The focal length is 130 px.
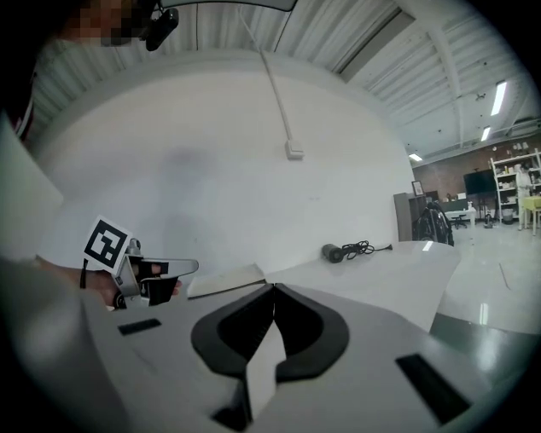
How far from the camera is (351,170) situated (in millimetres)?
737

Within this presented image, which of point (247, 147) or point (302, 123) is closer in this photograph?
point (247, 147)

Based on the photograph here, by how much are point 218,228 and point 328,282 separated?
1.521 ft

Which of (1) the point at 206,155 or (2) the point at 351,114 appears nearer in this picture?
(1) the point at 206,155

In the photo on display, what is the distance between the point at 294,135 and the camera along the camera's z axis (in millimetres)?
642

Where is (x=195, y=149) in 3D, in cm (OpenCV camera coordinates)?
(-34.2, -30.8, 50.8)

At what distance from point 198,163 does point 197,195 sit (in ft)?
0.49

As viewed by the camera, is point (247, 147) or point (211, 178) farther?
point (247, 147)

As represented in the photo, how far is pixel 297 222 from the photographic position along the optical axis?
607 millimetres

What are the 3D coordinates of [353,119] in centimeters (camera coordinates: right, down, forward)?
(69.1, -81.6, 82.0)

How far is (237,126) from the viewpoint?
1.855 ft

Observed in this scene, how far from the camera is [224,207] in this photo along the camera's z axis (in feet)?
1.73

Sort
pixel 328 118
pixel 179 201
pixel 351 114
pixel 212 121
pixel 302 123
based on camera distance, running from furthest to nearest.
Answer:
pixel 351 114 > pixel 328 118 > pixel 302 123 > pixel 212 121 > pixel 179 201

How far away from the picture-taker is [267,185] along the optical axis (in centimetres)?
58.3

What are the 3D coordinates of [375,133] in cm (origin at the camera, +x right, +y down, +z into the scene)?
(100.2, -80.4, 90.1)

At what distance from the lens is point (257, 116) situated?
0.60 m

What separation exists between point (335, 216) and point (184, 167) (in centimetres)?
79.2

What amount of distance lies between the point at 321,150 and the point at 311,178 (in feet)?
0.68

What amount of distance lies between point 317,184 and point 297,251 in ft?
1.20

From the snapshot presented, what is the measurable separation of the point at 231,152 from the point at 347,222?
729 mm

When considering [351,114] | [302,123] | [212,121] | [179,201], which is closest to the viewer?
[179,201]

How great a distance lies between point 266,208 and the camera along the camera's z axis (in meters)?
0.57

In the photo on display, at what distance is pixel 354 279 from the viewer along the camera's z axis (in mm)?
355
